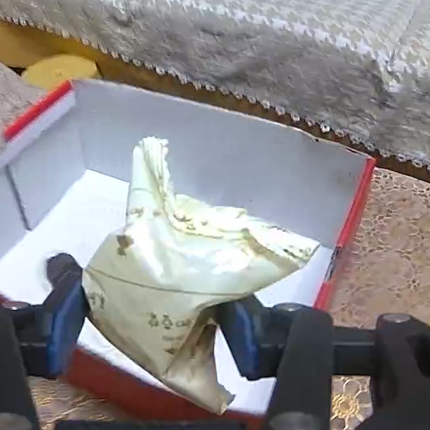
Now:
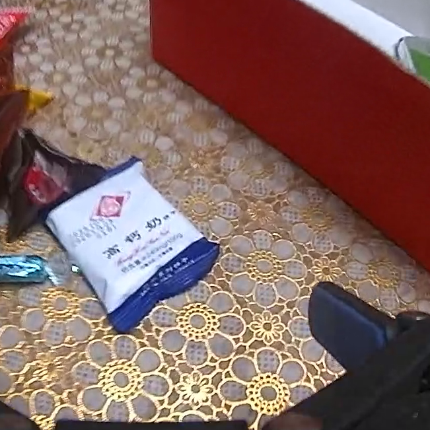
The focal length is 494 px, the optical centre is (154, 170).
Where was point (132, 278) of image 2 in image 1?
out of view
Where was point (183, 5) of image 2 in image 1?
out of view
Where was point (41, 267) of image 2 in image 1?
out of view
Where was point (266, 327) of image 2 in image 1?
out of view
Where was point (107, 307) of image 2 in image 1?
out of view
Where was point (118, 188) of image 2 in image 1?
out of view
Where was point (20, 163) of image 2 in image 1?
out of view
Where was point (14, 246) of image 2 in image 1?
out of view
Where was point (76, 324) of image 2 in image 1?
out of view
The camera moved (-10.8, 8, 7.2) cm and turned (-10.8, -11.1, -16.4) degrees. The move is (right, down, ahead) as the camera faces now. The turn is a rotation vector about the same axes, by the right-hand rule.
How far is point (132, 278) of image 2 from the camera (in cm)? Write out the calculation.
In image 1: out of view, so can't triangulate
Estimated depth ~ 22.5 cm
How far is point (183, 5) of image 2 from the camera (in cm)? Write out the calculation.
In image 1: out of view, so can't triangulate
Estimated depth ~ 28.5 cm
